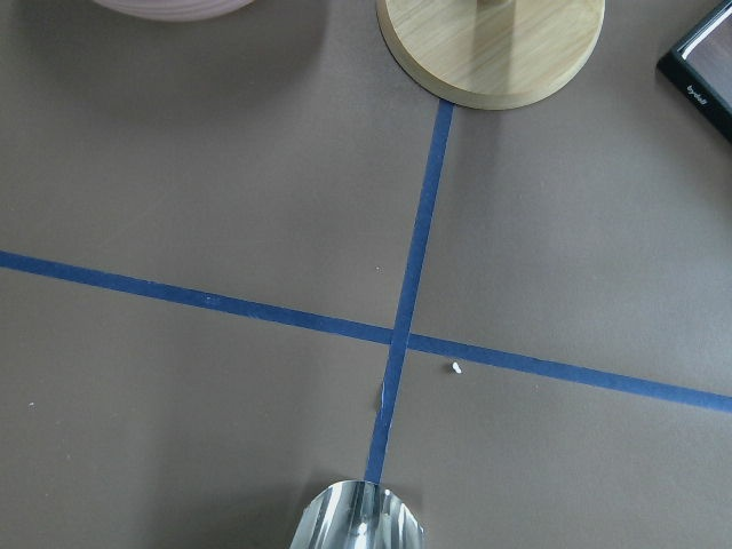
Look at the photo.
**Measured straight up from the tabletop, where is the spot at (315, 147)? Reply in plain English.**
The spot at (315, 147) is 0.0 centimetres above the tabletop.

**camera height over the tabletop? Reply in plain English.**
The lens's height over the tabletop is 33.3 centimetres.

